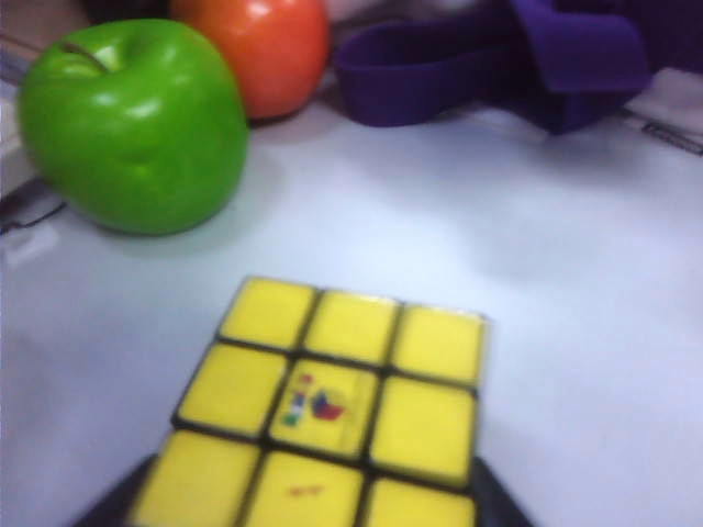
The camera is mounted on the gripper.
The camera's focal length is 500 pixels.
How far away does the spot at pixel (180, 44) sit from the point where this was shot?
The spot at pixel (180, 44) has a depth from the camera of 17.4 cm.

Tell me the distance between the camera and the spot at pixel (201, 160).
The camera is separated from the spot at pixel (201, 160) by 18.3 cm.

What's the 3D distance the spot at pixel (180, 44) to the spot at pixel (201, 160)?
As the crow flies, the spot at pixel (180, 44) to the spot at pixel (201, 160) is 4.0 cm.

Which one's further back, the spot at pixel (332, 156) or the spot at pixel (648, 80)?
In terms of distance to the camera, between the spot at pixel (332, 156) and the spot at pixel (648, 80) the larger belongs to the spot at pixel (332, 156).

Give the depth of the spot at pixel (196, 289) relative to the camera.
The photo places the spot at pixel (196, 289) at a depth of 18.5 cm.

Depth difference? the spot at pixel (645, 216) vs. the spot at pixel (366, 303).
How much farther the spot at pixel (645, 216) is than the spot at pixel (366, 303) from the camera: 9.7 cm.

